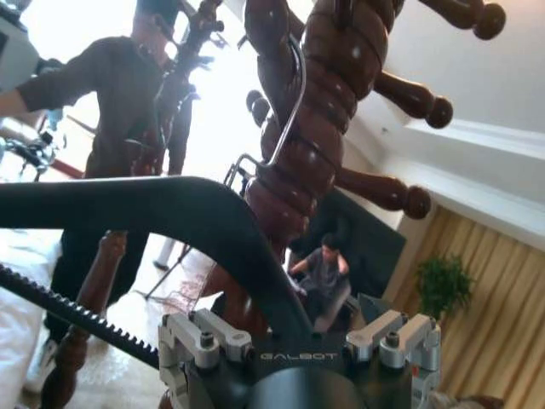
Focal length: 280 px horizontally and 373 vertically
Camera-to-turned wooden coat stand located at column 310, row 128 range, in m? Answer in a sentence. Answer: The distance between the lens and the turned wooden coat stand located at column 310, row 128 is 0.276 metres.
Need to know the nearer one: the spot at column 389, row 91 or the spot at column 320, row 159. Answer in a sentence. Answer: Out of the spot at column 389, row 91 and the spot at column 320, row 159, closest to the camera is the spot at column 320, row 159.
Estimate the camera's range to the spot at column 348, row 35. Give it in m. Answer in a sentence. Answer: The distance from the camera to the spot at column 348, row 35 comes out to 0.271 metres.
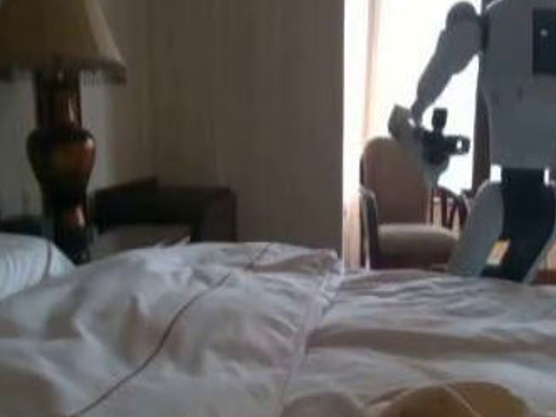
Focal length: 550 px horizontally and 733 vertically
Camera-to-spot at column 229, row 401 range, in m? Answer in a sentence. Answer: The distance between the lens and the spot at column 229, row 401 is 0.613 metres.
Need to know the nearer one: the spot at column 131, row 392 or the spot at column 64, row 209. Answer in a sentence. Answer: Out of the spot at column 131, row 392 and the spot at column 64, row 209, closest to the camera is the spot at column 131, row 392.
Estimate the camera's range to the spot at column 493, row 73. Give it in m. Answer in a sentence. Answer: The distance from the camera to the spot at column 493, row 73 comes out to 1.594 metres.
